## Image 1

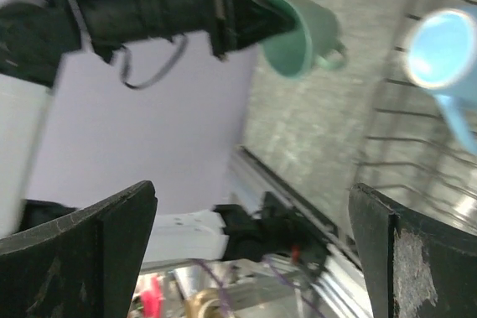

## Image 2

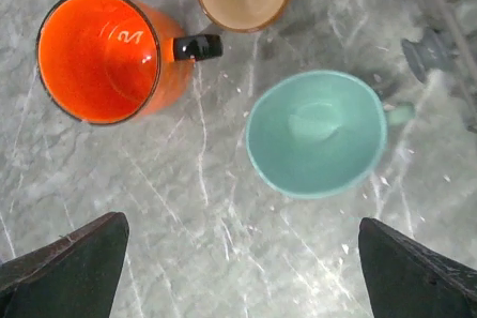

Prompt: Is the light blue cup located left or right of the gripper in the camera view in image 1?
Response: Right.

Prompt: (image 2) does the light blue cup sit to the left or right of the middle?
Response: Right.

